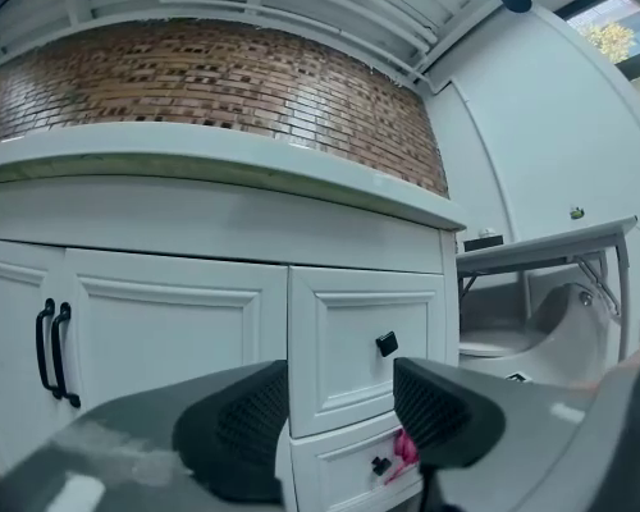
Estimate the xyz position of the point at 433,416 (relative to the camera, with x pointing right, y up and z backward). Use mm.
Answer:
(42, -61, -53)

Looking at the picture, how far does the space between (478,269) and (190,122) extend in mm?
1332

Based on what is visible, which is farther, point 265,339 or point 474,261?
point 474,261

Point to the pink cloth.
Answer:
(406, 451)

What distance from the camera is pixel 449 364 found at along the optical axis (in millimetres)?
302

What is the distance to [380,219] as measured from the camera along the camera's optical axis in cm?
29.5

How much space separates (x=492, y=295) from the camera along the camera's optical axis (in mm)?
833

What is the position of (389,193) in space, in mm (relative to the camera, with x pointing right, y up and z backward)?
(100, 91, -263)

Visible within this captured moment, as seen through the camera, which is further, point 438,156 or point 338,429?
point 438,156

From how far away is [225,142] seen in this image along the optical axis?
0.19m

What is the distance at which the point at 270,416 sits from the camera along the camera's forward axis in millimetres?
73

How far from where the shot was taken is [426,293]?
0.30 meters

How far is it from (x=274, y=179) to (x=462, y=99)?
184.6 centimetres

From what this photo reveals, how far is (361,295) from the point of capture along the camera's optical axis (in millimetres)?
255

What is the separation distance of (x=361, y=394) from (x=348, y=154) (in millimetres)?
999

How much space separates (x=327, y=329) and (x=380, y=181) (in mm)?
218

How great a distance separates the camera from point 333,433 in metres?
0.20

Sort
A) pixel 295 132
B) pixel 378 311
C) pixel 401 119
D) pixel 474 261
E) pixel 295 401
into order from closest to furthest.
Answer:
1. pixel 295 401
2. pixel 378 311
3. pixel 474 261
4. pixel 295 132
5. pixel 401 119
